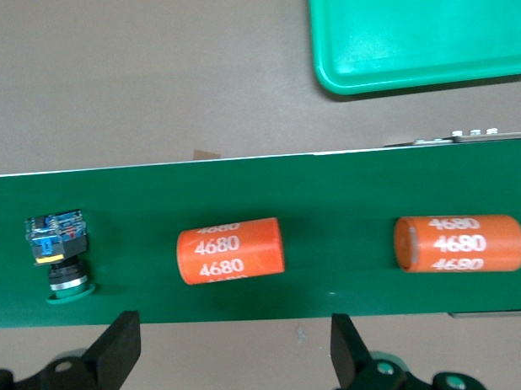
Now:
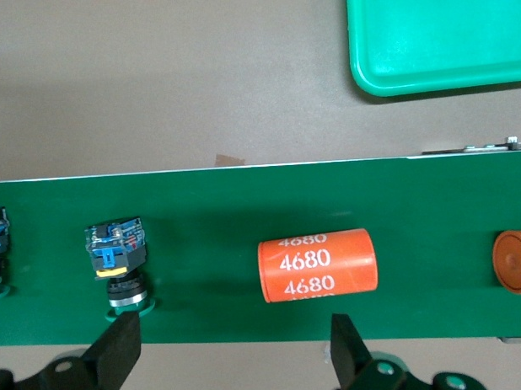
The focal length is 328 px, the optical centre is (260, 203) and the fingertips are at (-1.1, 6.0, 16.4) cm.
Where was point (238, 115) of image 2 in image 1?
[213, 113]
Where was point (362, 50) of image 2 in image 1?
[324, 52]
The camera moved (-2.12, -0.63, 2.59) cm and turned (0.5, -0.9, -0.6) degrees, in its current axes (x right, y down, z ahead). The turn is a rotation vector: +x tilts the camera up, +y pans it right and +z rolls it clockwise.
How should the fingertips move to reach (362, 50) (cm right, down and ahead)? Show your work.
Match in image 1: (324, 52)
Lens distortion: small
Corrected for the turn = (324, 52) rotated by (-0.5, 0.9, 0.6) degrees = (331, 56)
Parallax in x = 331 − 362 = -31 px
Pixels from centre = 331 − 260 = 71 px
Depth = (focal length × move right − pixels from centre × move ahead) ÷ parallax = (328 × (-2.12) − 71 × 2.59) ÷ (-31) = (-695.36 − 183.89) ÷ (-31) = -879.25 ÷ (-31) = 28.4 cm
Right of the camera ≈ 8.9 cm
Down from the camera ≈ -13.5 cm
Offset = (right, down, depth) − fingertips = (8.9, -13.5, 28.4) − (-1.1, 6.0, 16.4) = (10.0, -19.5, 12.0) cm
Between the fingers? no
